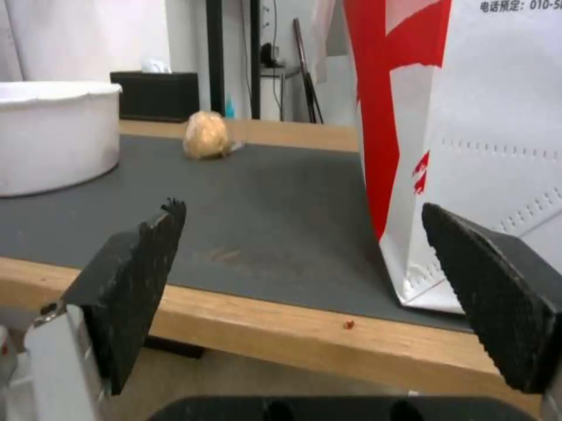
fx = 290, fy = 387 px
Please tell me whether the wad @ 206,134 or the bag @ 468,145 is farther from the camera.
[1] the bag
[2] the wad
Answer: 2
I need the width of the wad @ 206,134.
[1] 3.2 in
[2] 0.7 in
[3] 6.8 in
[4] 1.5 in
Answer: 1
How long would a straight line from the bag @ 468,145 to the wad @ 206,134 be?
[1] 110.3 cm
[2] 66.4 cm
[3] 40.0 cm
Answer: 3
